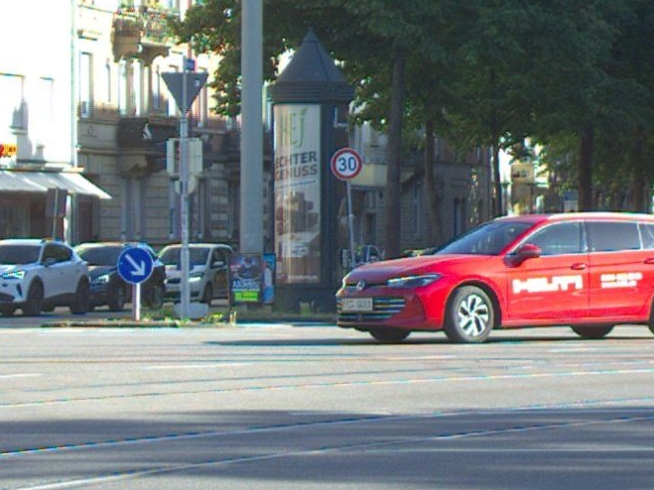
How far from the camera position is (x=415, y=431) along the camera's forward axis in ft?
72.5

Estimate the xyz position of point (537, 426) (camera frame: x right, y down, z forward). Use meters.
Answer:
(1.39, 1.18, 22.46)

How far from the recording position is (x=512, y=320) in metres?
38.1

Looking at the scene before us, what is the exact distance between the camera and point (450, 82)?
244 feet

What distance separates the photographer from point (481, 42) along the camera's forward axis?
73363 mm

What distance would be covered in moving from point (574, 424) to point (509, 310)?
605 inches

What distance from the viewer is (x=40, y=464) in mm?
18912

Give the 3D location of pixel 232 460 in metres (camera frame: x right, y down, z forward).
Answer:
(-0.54, 1.23, 19.47)

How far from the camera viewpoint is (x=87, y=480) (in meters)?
17.8

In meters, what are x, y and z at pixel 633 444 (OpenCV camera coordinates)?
(1.87, 1.21, 20.85)

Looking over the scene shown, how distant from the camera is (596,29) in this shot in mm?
69608

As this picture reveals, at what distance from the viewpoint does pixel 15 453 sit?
19.8m

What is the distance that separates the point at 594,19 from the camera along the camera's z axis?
227 feet
